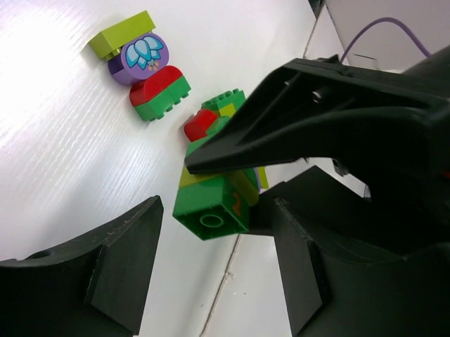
(1) If you number the objects in this photo along a horizontal line so that the lego @ (111, 38) gets a larger number than the small green brick @ (209, 206), do you start counting from the left or right?
Solution: right
(2) To get rid of the lego @ (111, 38) with a single half-width crop, which side should I cut away, right or left?
Solution: left
